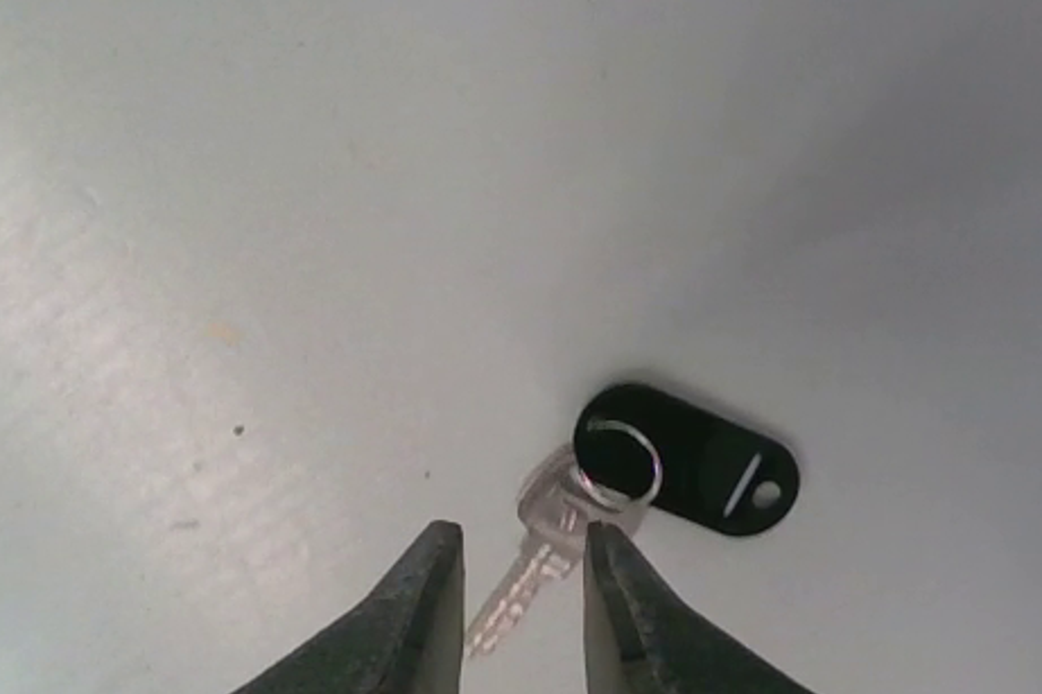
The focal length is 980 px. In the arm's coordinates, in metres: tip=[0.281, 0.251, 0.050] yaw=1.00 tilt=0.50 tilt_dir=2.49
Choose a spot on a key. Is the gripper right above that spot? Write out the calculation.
Key: at (536, 559)
Going straight down, the gripper lands at: (511, 431)
Error right in the picture ≈ 0.005 m
Error up in the picture ≈ -0.029 m
Picture right, in the arm's axes = (cos(yaw), sin(yaw)) = (cos(1.00), sin(1.00)) = (0.540, 0.841)
Picture up, in the arm's axes = (-sin(yaw), cos(yaw)) = (-0.841, 0.540)
Move = error right × picture right + error up × picture up = 0.005 × (0.540, 0.841) + (-0.029) × (-0.841, 0.540) = (0.027, -0.011) m
Target = tip + move = (0.281, 0.251) + (0.027, -0.011) = (0.308, 0.240) m
Length of the move = √(0.027² + (-0.011)²) = 0.029 m
Lined up (within 0.02 m)? 0.029 ≥ 0.02, so no
